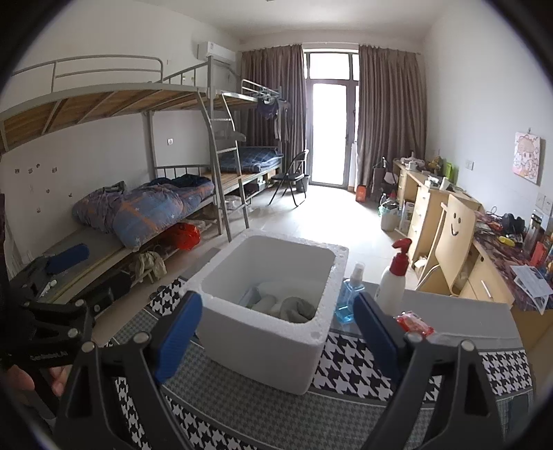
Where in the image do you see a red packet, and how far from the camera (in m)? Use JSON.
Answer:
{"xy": [414, 325], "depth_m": 0.308}

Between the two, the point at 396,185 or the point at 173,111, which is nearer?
the point at 173,111

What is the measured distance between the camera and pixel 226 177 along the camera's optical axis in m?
2.460

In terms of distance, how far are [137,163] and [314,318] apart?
101.41 inches

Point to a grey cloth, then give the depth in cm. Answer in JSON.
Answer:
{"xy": [297, 308], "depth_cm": 31.5}

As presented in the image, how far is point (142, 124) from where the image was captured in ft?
6.015

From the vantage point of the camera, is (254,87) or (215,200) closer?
(215,200)

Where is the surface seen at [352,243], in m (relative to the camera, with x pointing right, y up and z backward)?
(0.766, -0.071, -2.062)

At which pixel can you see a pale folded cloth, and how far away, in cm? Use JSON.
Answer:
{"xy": [269, 302], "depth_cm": 34.2}

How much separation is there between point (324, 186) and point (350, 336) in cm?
367.7

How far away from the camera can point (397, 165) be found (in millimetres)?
2566

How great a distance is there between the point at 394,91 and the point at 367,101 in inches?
21.39

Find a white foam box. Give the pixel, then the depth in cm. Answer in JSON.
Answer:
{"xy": [263, 346], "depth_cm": 19.6}

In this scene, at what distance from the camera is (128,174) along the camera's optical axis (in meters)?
1.867

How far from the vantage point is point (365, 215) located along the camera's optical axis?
2.661 meters

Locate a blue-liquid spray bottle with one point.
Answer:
(348, 300)

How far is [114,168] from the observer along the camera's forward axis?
1681 mm

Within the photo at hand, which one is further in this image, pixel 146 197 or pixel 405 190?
pixel 405 190

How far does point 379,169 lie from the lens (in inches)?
107.00

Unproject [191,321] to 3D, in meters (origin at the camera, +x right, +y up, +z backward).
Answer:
(-0.043, -0.043, -0.095)

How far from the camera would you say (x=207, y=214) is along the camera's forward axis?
7.866ft

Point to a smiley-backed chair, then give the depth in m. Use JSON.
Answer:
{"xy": [456, 225], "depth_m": 0.809}

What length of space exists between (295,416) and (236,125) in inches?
162.25
